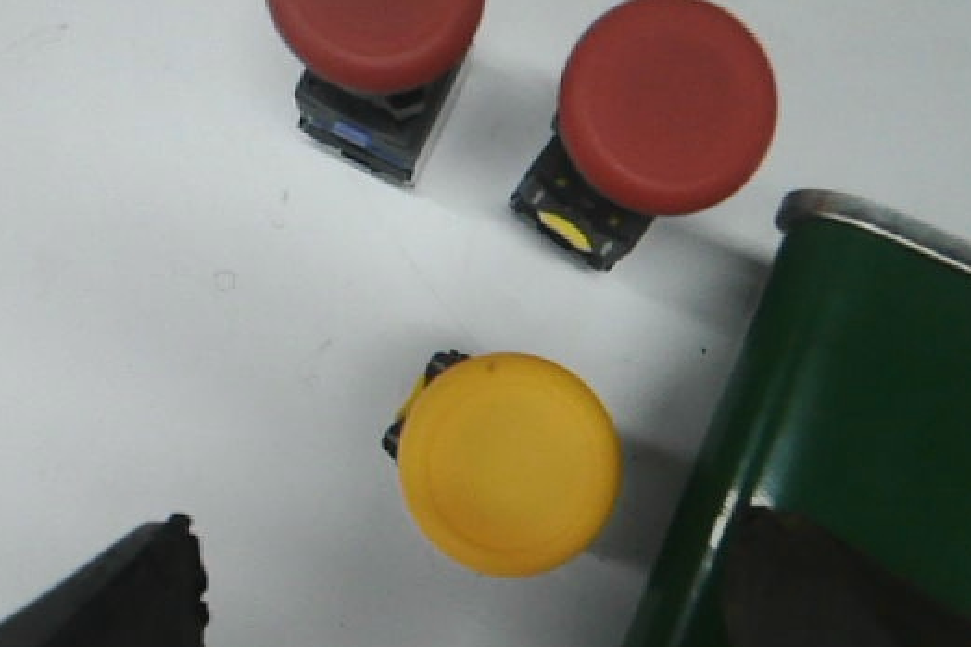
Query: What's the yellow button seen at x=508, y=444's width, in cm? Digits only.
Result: 3.8
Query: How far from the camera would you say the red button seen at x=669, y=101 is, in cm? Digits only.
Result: 15.8
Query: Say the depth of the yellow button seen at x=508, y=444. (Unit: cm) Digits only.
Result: 15.5
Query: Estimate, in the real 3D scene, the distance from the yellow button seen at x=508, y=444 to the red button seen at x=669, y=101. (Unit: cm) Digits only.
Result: 6.6
